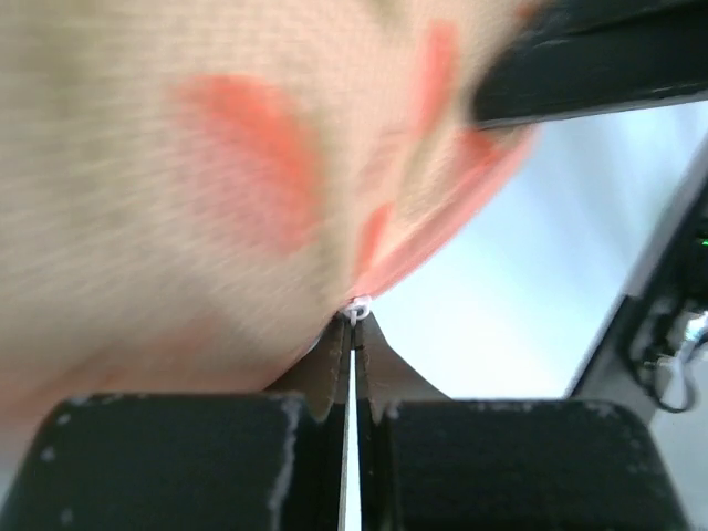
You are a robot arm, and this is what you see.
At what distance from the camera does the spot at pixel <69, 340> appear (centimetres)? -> 11 centimetres
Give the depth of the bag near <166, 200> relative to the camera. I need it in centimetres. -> 12 centimetres
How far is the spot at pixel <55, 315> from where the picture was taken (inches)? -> 4 inches
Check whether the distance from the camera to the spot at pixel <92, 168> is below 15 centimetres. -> yes
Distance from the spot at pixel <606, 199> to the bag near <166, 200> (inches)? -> 9 inches
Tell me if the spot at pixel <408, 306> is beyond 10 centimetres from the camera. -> yes
